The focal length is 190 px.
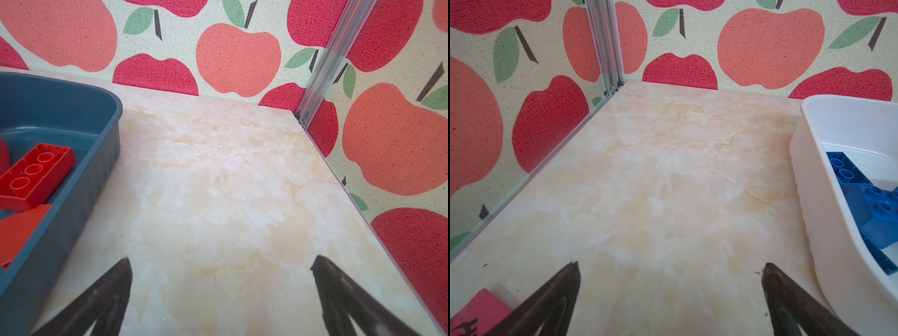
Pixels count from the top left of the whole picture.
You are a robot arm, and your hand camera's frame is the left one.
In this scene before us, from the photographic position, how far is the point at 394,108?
0.29 m

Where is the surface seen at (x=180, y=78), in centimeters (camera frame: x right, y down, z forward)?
(-9.5, -18.9, 41.1)

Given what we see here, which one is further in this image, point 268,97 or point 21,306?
point 268,97

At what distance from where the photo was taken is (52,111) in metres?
0.23

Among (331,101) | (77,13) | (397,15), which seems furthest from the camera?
(331,101)

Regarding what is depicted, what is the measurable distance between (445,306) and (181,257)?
31.6cm

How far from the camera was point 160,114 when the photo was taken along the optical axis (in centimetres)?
32.3

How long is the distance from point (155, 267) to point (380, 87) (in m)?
0.41

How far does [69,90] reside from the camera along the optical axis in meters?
0.21

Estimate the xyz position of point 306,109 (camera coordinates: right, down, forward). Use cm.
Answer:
(20.6, -13.8, 46.5)

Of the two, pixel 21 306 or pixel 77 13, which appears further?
pixel 77 13

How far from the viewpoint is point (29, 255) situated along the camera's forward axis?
98 mm

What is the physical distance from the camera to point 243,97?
17.99 inches

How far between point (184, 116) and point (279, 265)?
261 millimetres

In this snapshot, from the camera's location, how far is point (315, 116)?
46.9 centimetres

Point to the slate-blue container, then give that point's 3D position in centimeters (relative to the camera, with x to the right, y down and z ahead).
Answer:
(102, 145), at (-10.5, -1.8, 16.2)

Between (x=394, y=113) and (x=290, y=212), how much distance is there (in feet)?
0.76

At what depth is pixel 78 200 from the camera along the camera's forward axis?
14.6cm
